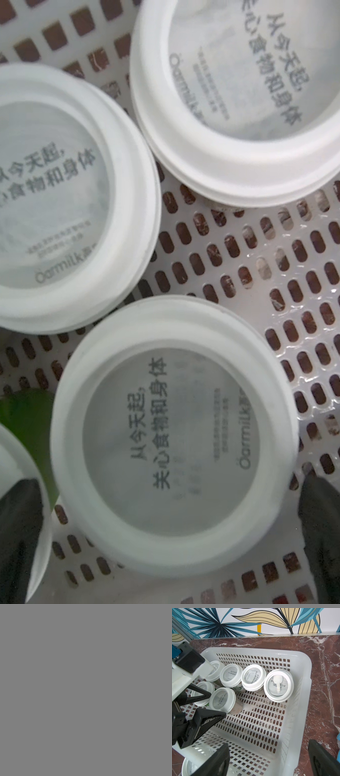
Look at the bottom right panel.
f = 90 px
1. Find: distance between gripper tips and the small white spoon located at [277, 683]. In millimeters, please.
150
